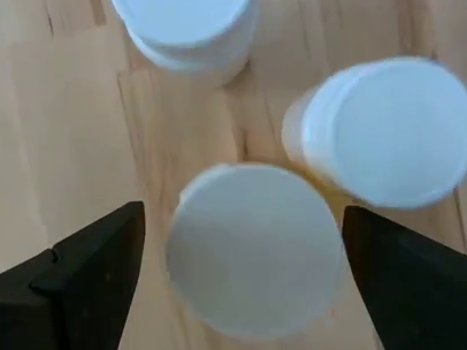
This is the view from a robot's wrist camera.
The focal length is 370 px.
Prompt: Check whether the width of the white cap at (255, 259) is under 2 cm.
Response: Nope

